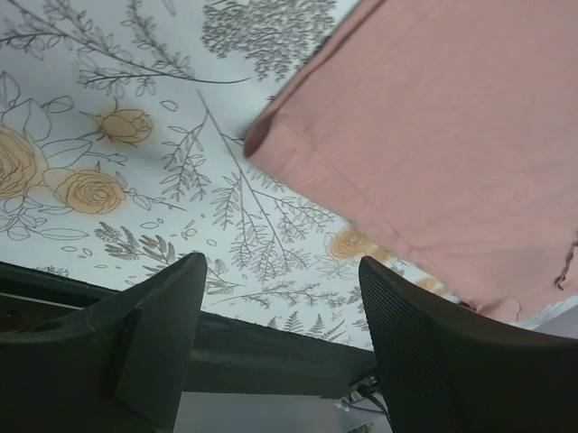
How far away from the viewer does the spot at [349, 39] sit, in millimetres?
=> ~149 millimetres
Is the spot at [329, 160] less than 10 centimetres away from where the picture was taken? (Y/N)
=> N
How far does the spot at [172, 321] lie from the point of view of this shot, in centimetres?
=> ~10.7 centimetres
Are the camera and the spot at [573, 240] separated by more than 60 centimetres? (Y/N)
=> N
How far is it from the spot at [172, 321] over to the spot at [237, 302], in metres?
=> ~0.168 metres
